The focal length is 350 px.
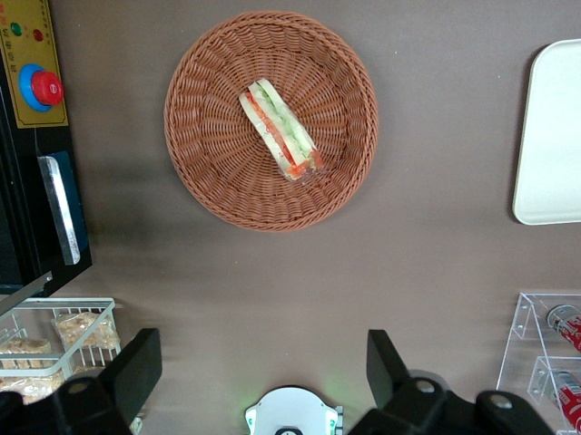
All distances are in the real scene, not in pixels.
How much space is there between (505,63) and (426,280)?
0.350 m

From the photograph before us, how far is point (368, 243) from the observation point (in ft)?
1.930

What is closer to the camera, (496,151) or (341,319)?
(496,151)

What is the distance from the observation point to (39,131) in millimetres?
462

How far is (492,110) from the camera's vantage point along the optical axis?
50.9cm

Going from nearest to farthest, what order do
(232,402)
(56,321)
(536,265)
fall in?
(536,265)
(56,321)
(232,402)

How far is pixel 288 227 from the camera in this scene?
52.4 centimetres

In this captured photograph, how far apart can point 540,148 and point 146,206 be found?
61.8 centimetres

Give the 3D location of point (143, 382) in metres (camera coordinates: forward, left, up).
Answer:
(0.132, 0.056, -0.061)

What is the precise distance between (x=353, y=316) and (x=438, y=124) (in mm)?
355

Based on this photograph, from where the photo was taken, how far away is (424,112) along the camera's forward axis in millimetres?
514

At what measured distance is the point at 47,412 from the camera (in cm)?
10.1

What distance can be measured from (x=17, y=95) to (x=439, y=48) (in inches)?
21.55

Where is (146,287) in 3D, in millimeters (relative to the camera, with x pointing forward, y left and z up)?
(634, 264, -119)

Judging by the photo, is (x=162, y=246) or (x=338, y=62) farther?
(x=162, y=246)

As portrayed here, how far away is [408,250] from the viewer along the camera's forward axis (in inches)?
23.23

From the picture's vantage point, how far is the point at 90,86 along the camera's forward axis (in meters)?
0.518

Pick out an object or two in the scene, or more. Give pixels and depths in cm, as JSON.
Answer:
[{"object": "basket", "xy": [209, 173], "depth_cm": 53.6}, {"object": "sandwich", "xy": [279, 129], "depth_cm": 44.0}]
